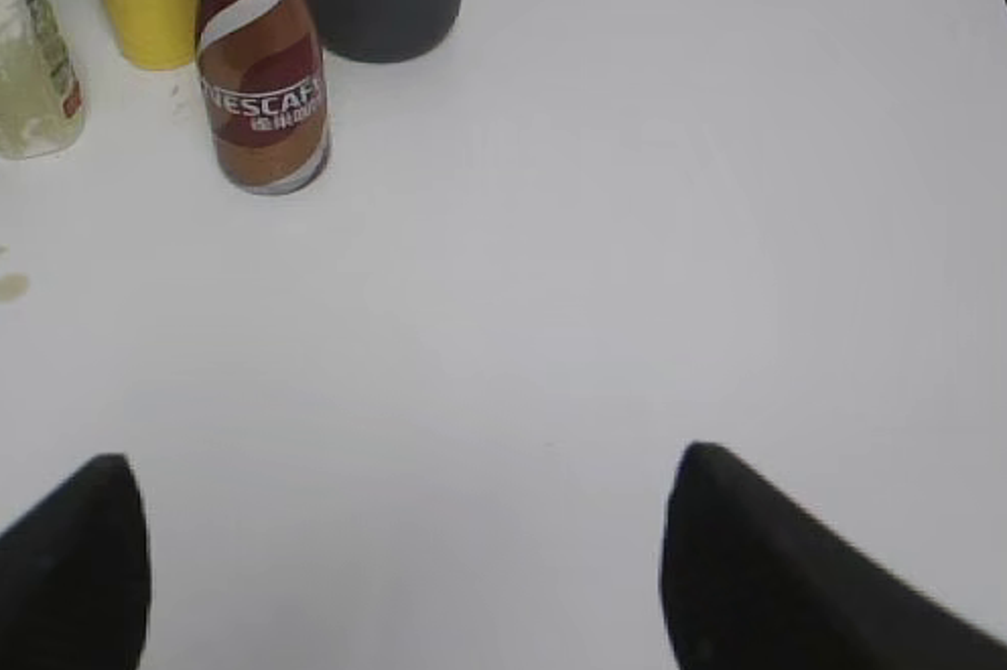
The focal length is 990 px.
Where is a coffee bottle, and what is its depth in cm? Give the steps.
Pixel: (258, 63)
Endpoints: (198, 40), (310, 19)
Apparent size = √((310 − 198)² + (40 − 19)²) = 114 px
True size ≈ 4.8 cm
Depth = focal length × true size ÷ apparent size = 990 × 4.8 ÷ 114 = 41.7 cm
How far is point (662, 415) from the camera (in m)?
0.40
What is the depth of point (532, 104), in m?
0.51
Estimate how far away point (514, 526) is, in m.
0.37
